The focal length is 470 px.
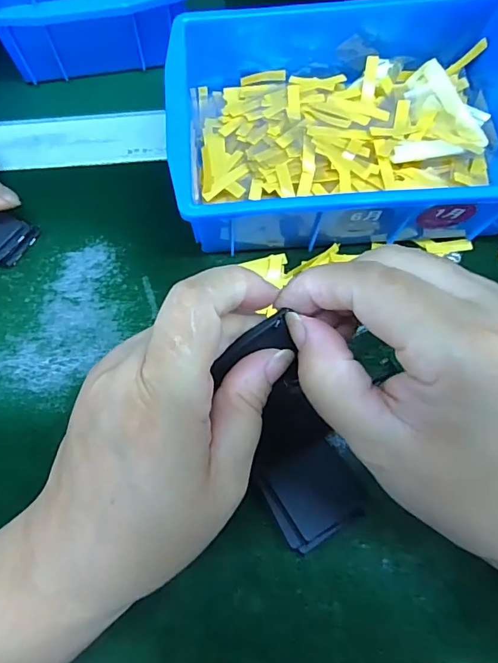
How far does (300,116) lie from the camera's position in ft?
0.931

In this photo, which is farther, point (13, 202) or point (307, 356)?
point (13, 202)

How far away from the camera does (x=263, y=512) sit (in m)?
0.247

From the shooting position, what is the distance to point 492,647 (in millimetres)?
240

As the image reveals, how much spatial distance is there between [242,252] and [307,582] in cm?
18.4

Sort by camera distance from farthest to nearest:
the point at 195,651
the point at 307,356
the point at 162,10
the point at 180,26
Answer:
the point at 162,10, the point at 180,26, the point at 195,651, the point at 307,356

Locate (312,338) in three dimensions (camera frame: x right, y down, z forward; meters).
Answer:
(0.021, 0.002, 0.162)

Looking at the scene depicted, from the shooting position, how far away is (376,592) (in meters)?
0.242

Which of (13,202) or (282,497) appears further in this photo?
(13,202)

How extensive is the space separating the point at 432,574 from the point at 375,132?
0.805 ft

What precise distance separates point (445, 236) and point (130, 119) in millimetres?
222

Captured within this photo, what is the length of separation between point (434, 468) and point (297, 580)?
0.135m

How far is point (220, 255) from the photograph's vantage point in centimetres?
29.0

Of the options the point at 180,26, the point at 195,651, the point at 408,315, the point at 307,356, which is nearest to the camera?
the point at 408,315

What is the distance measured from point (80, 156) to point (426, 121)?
22.4cm

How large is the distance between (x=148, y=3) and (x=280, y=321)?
234 mm

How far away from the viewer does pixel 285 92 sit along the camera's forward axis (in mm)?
292

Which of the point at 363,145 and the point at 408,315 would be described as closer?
the point at 408,315

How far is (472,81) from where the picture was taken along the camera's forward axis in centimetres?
30.0

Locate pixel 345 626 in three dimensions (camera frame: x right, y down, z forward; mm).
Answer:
(45, 140, 238)

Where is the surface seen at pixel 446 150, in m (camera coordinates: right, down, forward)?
(0.115, -0.107, 0.279)

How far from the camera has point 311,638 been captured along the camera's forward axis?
0.237 m

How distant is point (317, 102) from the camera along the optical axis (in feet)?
0.948
